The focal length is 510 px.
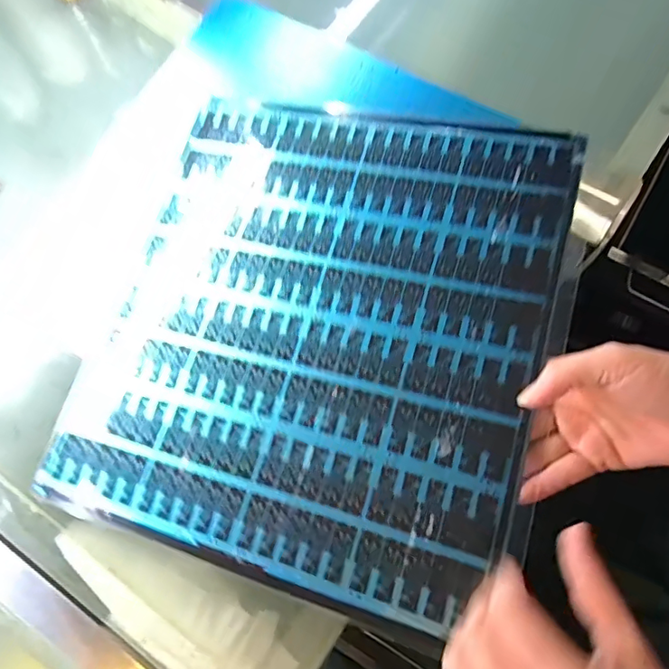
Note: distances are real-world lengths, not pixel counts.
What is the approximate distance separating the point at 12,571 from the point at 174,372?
189 millimetres

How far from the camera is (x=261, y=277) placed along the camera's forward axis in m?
0.417

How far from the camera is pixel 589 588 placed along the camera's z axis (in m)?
0.243

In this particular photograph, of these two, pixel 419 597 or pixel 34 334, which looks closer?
pixel 419 597

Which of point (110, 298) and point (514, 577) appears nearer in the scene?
point (514, 577)

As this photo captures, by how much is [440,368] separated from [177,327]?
0.213m

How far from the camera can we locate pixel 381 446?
1.135ft

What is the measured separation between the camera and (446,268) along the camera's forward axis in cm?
38.5

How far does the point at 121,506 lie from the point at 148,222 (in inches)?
9.52

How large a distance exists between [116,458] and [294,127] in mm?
321

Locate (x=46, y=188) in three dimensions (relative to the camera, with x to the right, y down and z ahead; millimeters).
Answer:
(-265, -134, 478)

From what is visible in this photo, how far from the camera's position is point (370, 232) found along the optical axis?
412mm

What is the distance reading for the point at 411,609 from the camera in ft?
1.010

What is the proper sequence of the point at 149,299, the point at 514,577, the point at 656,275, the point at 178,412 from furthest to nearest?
the point at 656,275, the point at 149,299, the point at 178,412, the point at 514,577

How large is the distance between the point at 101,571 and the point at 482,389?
314mm

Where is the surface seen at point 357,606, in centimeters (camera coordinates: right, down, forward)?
(1.5, 17.1, 31.5)

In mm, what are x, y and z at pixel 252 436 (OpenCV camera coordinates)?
(-60, 75, 371)

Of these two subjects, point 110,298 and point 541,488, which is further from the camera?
point 110,298

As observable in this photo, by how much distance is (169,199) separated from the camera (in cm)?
46.6

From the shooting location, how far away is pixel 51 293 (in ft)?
1.480

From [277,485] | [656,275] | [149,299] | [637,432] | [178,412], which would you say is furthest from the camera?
[656,275]

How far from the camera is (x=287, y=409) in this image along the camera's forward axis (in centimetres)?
37.3

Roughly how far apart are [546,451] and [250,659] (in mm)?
257
